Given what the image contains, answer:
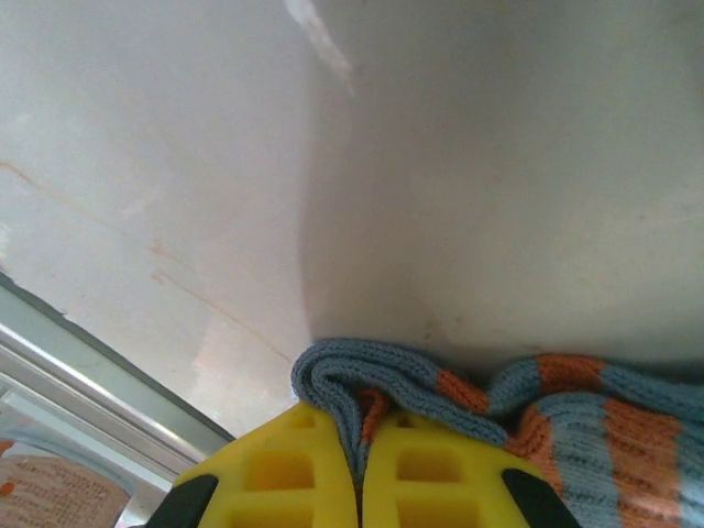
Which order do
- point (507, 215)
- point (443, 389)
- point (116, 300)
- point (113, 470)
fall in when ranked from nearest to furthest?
point (507, 215), point (443, 389), point (116, 300), point (113, 470)

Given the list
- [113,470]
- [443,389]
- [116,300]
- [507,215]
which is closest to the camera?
[507,215]

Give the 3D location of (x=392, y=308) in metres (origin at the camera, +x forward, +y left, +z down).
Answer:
(0.072, -0.007, 0.008)

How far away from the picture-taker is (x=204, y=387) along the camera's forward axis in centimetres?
11.8

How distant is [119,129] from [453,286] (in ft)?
0.177

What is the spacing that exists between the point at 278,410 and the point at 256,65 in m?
0.091

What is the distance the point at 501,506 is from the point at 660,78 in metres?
0.052

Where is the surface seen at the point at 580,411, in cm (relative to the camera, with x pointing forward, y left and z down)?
(7.0, -3.7, 2.4)

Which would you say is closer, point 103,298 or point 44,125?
point 44,125

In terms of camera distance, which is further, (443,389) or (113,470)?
(113,470)

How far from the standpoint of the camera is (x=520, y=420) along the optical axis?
2.95 inches

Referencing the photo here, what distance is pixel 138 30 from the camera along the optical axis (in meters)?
0.050

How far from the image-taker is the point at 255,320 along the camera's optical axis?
87 mm

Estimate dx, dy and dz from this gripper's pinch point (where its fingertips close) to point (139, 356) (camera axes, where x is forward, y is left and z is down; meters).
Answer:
(0.023, 0.059, -0.010)

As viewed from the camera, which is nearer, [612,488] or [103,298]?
[612,488]

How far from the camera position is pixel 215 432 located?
6.55 inches

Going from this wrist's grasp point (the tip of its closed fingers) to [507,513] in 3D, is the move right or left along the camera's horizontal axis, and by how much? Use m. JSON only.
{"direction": "right", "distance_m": 0.018}

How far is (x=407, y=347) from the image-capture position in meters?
0.079

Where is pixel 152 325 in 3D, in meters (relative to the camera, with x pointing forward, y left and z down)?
(0.101, 0.047, 0.014)

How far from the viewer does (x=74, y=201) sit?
0.252ft

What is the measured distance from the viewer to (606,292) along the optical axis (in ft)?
0.189

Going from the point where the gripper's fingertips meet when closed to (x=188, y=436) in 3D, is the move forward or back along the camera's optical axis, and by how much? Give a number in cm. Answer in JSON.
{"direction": "forward", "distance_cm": 6.7}

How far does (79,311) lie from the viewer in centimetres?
10.7

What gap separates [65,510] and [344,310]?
0.202m

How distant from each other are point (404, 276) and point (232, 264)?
0.101 ft

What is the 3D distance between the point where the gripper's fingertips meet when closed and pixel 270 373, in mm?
24

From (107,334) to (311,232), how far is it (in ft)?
0.255
